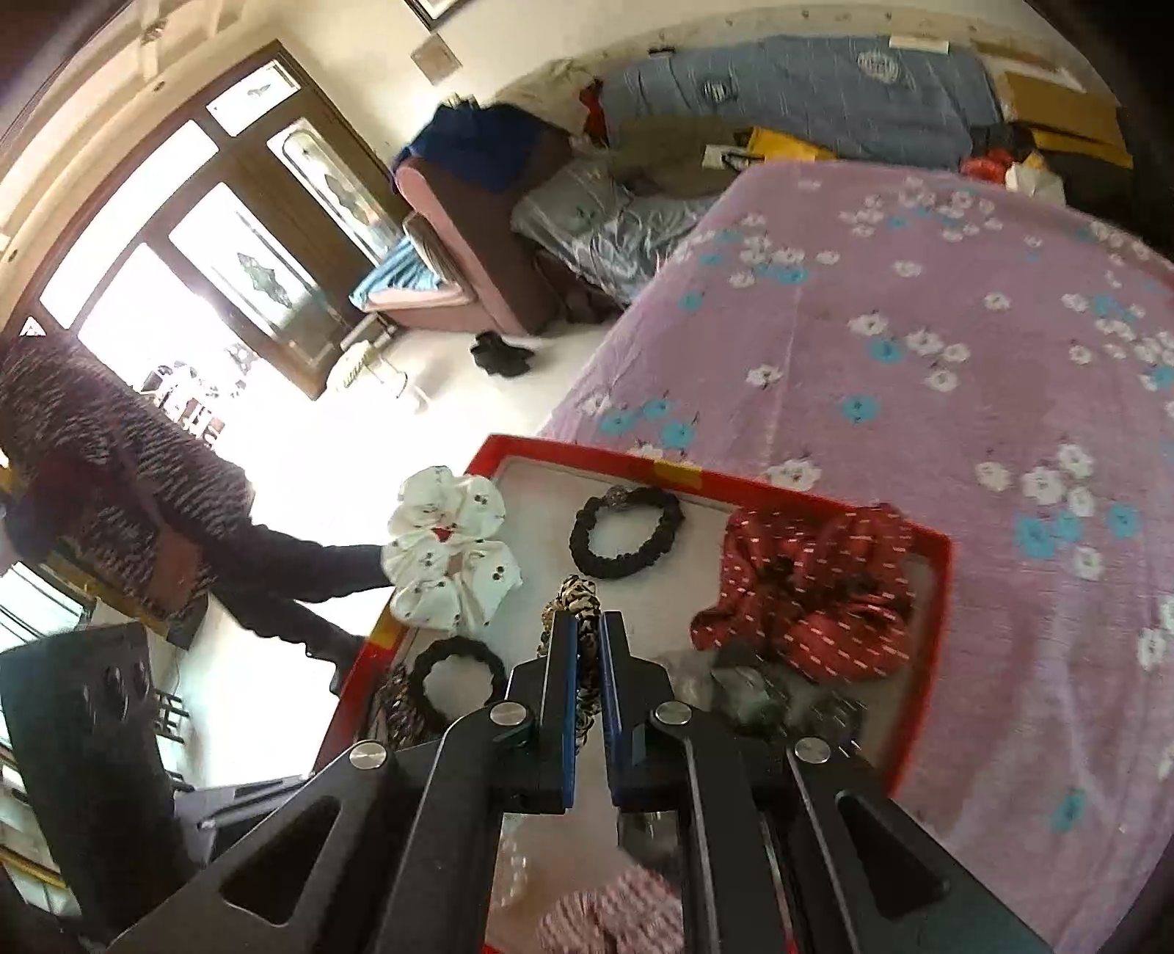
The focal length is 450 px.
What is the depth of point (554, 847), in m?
0.163
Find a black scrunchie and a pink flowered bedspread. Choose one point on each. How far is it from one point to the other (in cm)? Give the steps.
Black scrunchie: at (605, 568), depth ~ 22.3 cm
Pink flowered bedspread: at (952, 349), depth ~ 20.1 cm
Offset across the image ~ 25.9 cm
Depth offset = 22.3 - 20.1 = 2.2 cm
Distance = sqrt(offset across the image**2 + depth offset**2) = sqrt(25.9**2 + 2.2**2) = 26.0 cm
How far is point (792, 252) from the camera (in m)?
0.301
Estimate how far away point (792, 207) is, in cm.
33.3
